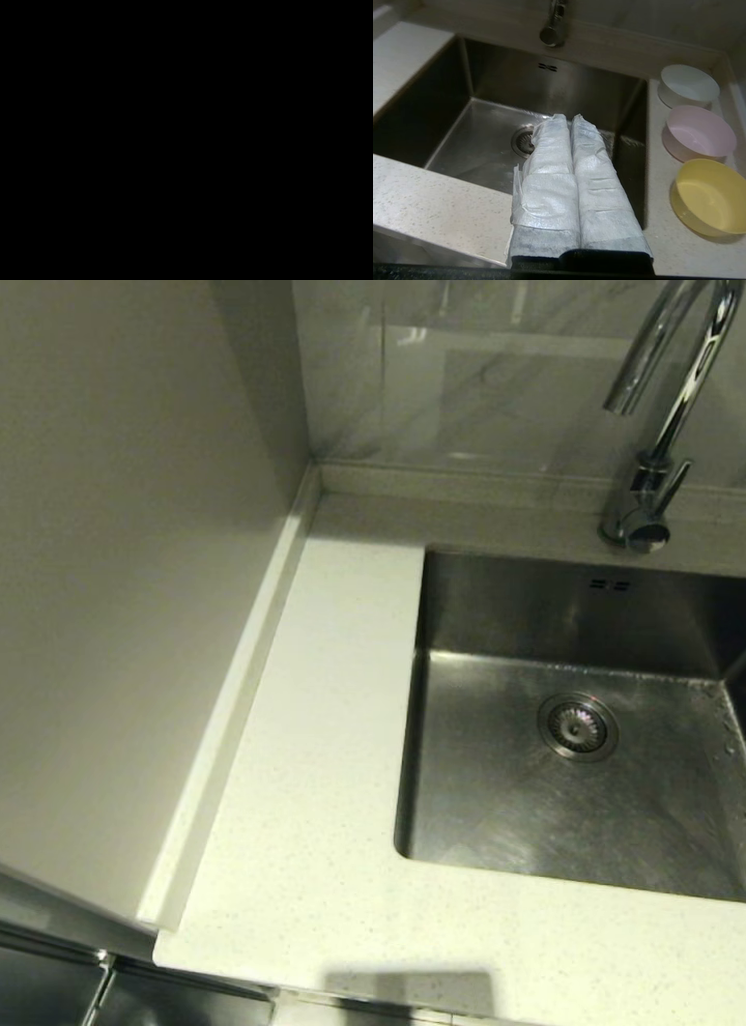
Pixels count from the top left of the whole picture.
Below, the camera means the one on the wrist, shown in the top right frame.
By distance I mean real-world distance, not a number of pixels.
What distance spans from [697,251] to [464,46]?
2.239ft

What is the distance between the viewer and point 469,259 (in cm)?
33.5

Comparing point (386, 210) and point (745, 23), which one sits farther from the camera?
point (745, 23)

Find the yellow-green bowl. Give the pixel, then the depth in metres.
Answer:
(717, 197), 0.433 metres

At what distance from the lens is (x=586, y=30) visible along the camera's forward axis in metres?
0.715

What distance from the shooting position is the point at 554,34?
65.0 cm

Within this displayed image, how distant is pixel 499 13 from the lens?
0.722 metres

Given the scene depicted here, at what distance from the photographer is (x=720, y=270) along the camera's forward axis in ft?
1.170

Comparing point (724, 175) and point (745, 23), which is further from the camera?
point (745, 23)

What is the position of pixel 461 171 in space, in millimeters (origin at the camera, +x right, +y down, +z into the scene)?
(-255, 81, 650)

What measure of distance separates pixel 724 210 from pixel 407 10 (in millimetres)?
887

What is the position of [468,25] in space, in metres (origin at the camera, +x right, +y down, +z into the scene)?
(-0.254, -0.318, 0.700)

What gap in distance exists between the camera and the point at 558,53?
665 millimetres

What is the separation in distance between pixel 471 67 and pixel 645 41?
1.603ft

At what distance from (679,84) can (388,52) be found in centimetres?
67.0

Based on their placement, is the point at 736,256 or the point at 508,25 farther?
the point at 508,25

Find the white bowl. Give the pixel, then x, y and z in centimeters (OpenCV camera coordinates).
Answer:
[687,86], at (27.6, -11.7, 57.4)

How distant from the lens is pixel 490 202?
0.375 m

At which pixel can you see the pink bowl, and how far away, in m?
(700, 131), 0.518 m

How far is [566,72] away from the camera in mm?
677
